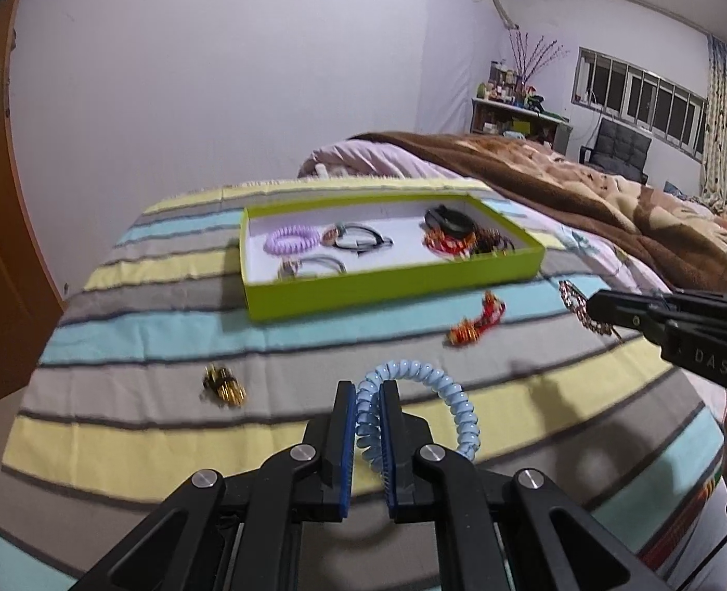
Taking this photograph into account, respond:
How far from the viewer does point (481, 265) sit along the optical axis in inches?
10.23

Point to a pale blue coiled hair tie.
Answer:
[425, 401]

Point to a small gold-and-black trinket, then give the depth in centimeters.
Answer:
[225,385], 17.4 centimeters

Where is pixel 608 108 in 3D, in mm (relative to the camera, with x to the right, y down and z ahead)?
(1911, -1505, 1630)

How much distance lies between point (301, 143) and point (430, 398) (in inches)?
57.73

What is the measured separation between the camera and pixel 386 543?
0.11m

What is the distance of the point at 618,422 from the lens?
0.521ft

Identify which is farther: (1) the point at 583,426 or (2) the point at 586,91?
(2) the point at 586,91

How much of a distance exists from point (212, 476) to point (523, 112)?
105.29 inches

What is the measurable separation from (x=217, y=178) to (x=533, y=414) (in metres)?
1.37

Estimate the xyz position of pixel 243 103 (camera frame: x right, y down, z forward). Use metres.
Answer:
(-0.497, -0.797, 1.082)

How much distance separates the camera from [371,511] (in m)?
0.13

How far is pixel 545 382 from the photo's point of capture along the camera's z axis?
0.630 ft

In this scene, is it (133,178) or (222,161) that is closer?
(133,178)

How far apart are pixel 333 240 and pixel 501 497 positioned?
0.918ft

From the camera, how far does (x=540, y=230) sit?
0.39 meters

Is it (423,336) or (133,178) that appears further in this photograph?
(133,178)

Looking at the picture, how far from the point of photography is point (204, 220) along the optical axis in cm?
36.9

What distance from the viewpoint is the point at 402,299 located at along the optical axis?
257 millimetres
